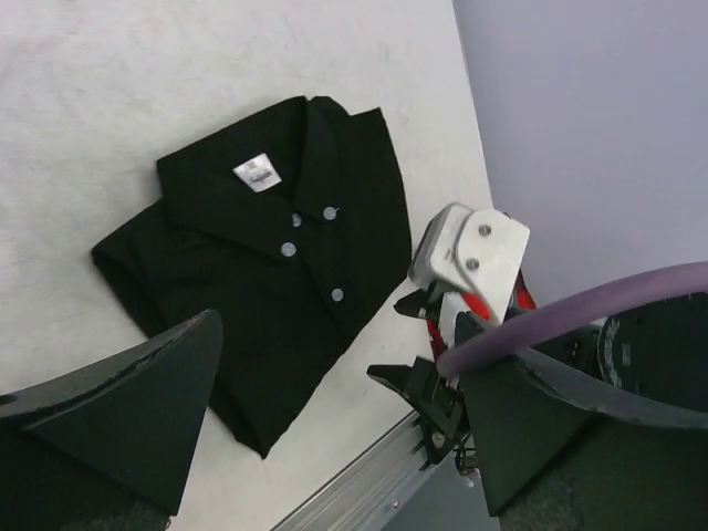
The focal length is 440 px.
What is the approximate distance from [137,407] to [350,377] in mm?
378

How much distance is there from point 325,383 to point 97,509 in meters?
0.360

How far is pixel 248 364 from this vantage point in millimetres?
328

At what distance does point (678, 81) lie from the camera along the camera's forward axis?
0.610 m

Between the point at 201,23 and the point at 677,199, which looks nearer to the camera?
the point at 201,23

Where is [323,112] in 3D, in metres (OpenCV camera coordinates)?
(-0.026, -0.147, 0.402)

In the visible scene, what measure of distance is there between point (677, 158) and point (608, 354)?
613mm

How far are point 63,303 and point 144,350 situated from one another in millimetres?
214

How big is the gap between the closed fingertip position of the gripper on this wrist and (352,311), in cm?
25.4

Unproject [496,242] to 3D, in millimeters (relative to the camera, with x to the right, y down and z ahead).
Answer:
(68, -13, 205)

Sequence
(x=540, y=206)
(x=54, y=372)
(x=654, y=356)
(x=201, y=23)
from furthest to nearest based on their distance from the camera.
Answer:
(x=540, y=206) > (x=201, y=23) > (x=54, y=372) > (x=654, y=356)

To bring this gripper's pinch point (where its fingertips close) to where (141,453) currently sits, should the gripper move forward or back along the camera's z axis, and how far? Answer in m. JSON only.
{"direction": "back", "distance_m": 0.055}

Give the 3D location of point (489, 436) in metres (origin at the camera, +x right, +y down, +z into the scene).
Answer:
(0.035, 0.043, 0.111)

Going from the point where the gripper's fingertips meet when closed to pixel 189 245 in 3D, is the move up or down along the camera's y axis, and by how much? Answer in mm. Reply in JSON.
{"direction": "up", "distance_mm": 35}

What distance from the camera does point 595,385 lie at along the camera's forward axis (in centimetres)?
8.5

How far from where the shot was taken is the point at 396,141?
557 mm

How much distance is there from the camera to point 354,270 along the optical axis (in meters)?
0.404

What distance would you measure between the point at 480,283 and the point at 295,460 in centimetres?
28.2

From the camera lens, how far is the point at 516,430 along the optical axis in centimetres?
9.3

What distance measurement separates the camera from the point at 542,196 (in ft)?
2.516

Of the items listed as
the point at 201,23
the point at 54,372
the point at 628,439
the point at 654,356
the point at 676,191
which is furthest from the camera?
the point at 676,191

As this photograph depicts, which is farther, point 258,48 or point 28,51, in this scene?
point 258,48

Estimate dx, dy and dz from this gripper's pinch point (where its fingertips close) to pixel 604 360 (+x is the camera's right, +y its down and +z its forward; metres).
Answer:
(0.115, 0.022, 0.037)

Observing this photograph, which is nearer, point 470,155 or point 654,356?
point 654,356

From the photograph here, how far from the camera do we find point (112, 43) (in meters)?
0.308

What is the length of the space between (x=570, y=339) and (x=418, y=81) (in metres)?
0.484

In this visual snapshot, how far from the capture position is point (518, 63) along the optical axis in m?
0.740
